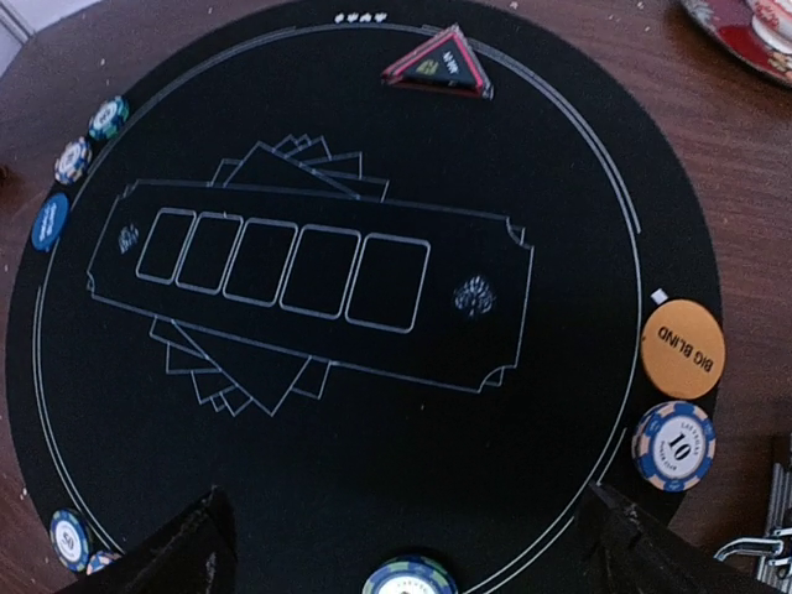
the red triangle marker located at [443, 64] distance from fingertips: 10 inches
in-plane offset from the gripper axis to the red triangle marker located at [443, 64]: right by 1 inch / up by 5 inches
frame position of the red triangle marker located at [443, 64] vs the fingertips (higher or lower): higher
